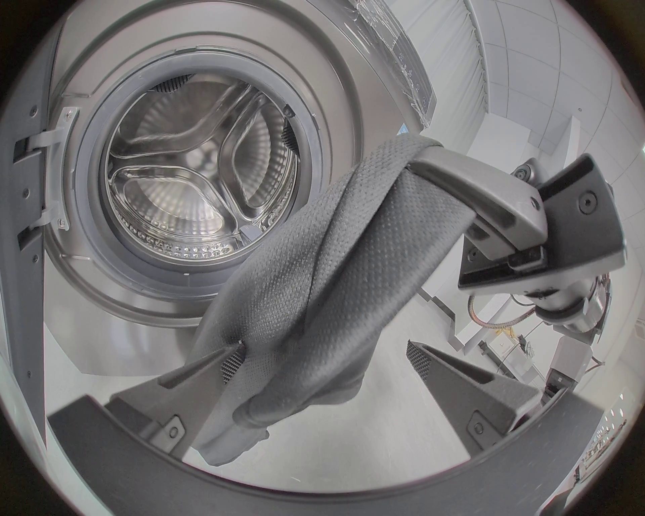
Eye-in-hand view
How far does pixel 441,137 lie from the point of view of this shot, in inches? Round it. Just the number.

46

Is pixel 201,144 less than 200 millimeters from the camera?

nope

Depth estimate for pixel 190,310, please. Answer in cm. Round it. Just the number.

24

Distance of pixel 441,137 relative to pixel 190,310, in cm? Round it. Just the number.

196

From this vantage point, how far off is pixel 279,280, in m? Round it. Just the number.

0.08

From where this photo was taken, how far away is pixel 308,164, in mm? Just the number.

226

